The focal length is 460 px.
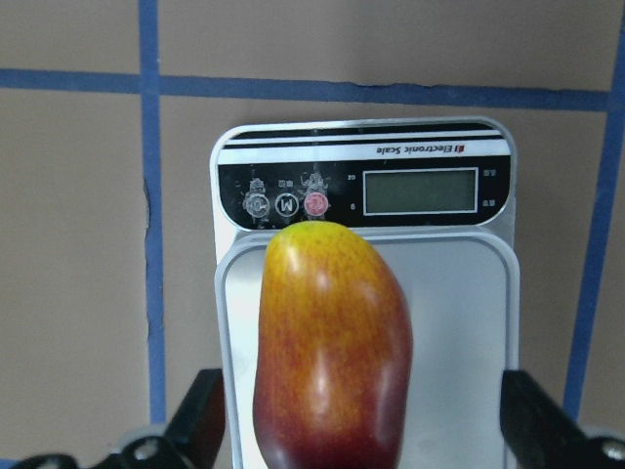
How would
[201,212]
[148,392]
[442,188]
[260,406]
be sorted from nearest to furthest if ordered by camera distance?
[260,406] < [442,188] < [201,212] < [148,392]

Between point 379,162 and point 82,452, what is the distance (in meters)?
0.259

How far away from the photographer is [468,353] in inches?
9.26

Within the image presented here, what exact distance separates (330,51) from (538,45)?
10.4 cm

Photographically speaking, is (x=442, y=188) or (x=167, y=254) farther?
(x=167, y=254)

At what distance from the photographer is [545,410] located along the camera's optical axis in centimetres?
11.3

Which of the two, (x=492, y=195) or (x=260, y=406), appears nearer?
(x=260, y=406)

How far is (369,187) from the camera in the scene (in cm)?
22.6

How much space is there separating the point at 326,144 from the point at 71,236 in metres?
0.156

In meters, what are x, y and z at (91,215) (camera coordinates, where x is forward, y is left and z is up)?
(0.256, 0.129, 0.010)

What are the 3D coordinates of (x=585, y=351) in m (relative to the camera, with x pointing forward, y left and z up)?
(0.259, -0.151, -0.067)

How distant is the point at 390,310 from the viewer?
0.442 ft

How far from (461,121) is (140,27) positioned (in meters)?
0.168

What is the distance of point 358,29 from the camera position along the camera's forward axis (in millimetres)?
229

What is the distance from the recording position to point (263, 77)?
236mm

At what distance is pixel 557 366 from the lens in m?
0.262

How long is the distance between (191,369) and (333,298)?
0.579ft

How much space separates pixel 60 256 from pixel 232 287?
11.3cm

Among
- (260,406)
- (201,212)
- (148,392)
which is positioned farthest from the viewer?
(148,392)

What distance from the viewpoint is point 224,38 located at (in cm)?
23.3

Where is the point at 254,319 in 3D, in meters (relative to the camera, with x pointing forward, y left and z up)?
(0.228, 0.033, -0.043)

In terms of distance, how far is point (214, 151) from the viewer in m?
0.225
